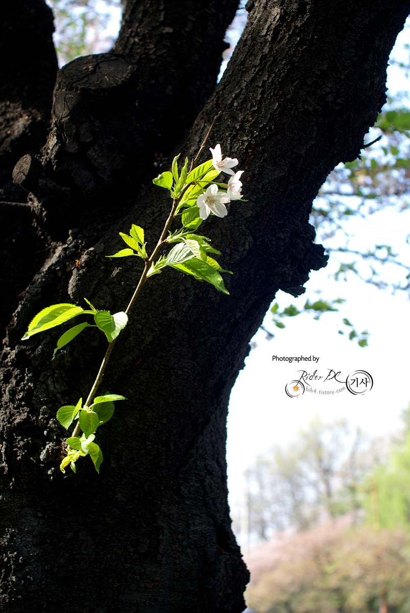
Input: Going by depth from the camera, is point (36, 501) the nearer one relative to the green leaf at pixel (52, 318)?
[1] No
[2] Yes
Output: 1
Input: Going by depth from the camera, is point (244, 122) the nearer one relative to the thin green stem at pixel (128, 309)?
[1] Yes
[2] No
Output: 2
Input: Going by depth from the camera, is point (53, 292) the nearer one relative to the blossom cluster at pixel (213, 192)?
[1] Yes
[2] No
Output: 2
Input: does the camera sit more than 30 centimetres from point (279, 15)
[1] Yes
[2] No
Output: 1
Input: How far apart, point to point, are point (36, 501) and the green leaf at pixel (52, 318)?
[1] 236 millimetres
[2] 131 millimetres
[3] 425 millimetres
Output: 1
